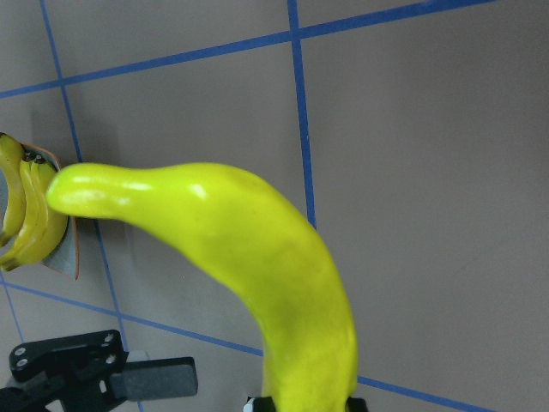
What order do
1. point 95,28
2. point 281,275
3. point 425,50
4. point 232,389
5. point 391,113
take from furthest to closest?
point 232,389 → point 95,28 → point 391,113 → point 425,50 → point 281,275

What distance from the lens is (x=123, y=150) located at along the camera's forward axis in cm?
57.6

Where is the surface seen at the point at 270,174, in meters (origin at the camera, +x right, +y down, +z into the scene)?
(-0.005, -0.035, 0.460)

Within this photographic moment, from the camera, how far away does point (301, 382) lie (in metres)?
0.137

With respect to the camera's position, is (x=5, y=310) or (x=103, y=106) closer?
(x=103, y=106)

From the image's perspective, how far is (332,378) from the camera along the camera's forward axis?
0.136 m

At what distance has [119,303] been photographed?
69.7cm

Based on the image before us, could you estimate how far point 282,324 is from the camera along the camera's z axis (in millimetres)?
129

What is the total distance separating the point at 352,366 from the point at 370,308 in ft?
1.059

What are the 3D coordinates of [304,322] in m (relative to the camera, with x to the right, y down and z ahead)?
(0.010, 0.038, 0.128)

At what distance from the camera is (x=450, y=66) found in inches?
13.26

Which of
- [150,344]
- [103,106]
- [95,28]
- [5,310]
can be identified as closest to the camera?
[95,28]

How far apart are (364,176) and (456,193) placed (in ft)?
0.289

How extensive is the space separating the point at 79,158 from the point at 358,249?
1.534ft

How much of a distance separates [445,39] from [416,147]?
0.094 meters

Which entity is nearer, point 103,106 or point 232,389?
point 103,106

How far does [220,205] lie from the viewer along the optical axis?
0.367 ft

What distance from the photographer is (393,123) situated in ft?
1.228

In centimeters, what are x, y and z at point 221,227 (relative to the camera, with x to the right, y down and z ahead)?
(-1.5, 0.7, 11.4)

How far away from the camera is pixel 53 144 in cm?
65.8

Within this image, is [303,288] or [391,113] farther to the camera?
[391,113]

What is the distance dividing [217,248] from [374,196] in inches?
12.30

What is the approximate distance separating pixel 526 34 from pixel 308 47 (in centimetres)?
18.6
